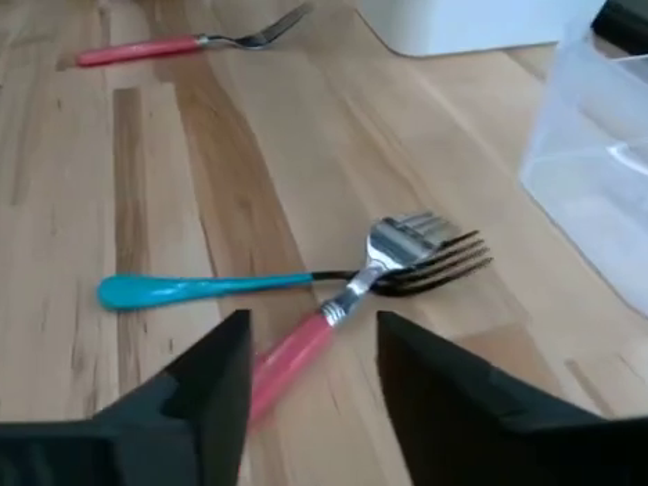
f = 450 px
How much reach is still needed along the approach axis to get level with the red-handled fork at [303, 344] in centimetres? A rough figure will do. 6
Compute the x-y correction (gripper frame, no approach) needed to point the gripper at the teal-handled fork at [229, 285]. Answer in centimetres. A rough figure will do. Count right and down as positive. (-3, +3)
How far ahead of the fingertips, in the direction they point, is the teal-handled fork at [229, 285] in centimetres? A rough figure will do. 9
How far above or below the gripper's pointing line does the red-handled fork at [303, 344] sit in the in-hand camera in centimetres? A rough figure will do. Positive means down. +4
